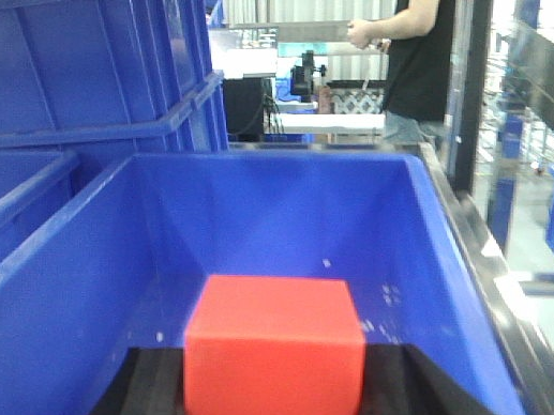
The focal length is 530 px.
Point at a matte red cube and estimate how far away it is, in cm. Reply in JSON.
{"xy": [275, 344], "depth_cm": 10.2}
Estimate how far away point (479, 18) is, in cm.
87.0
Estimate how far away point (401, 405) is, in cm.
9.6
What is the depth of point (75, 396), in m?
0.496
